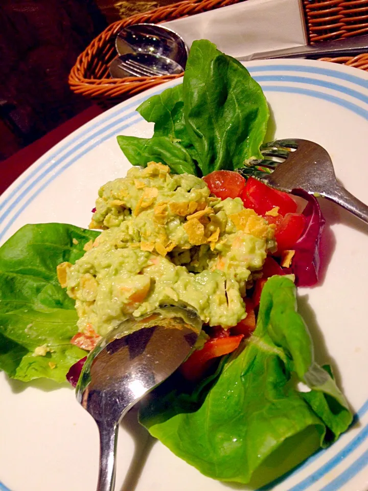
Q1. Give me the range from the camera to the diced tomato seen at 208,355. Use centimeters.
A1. Approx. 24.5cm.

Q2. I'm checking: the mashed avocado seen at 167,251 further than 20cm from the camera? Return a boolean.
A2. True

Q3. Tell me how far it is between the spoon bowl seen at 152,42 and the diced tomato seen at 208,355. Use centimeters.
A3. Approx. 29.6cm.

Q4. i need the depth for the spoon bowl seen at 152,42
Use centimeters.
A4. Approx. 44.8cm.

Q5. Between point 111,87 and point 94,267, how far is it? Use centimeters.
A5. Approx. 18.2cm.

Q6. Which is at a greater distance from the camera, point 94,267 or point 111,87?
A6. Point 111,87.

